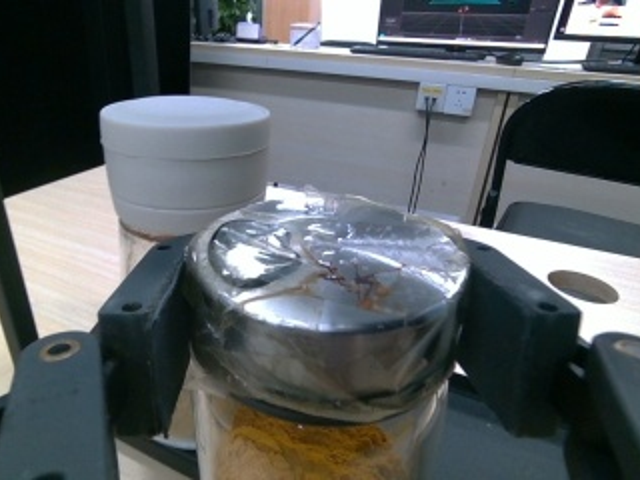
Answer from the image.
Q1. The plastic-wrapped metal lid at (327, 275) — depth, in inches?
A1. 3.0 inches

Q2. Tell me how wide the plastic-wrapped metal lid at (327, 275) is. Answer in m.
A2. 0.048 meters

